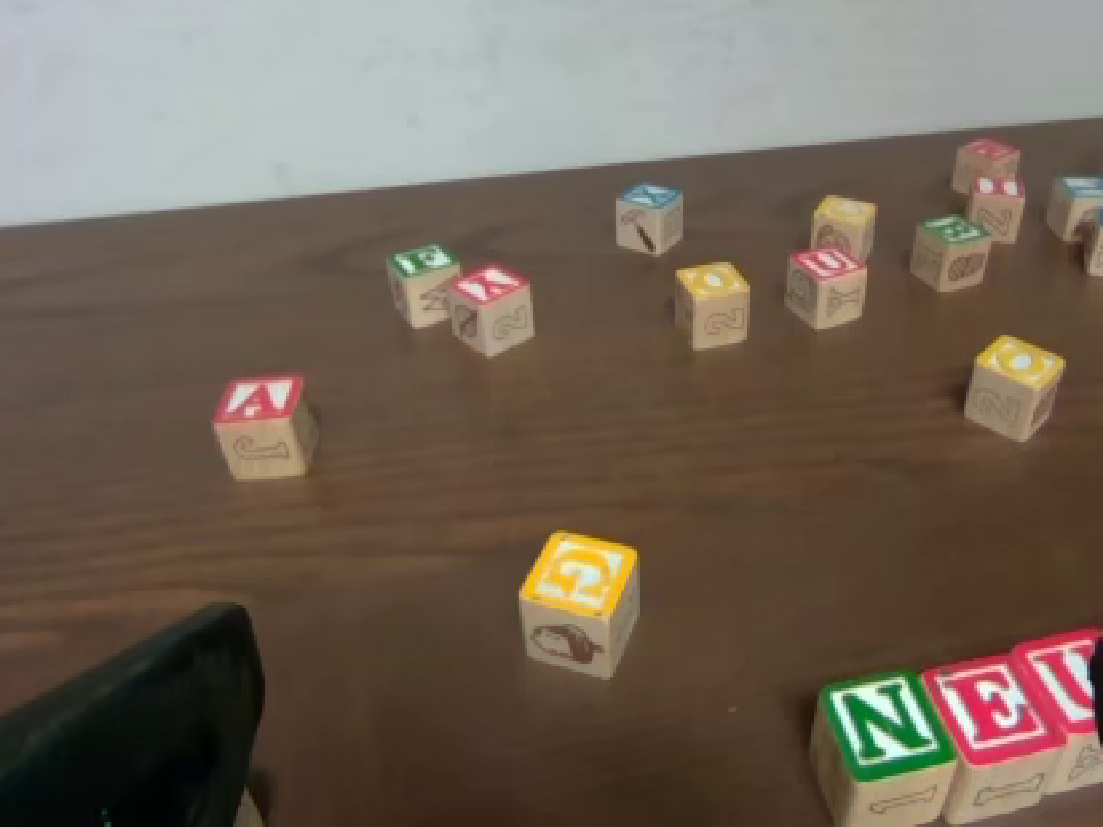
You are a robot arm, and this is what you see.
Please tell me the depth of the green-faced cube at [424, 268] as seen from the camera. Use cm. About 44.1 centimetres
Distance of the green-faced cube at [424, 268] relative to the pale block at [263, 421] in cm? About 12.7 centimetres
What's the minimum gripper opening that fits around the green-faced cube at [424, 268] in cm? About 3.4 centimetres
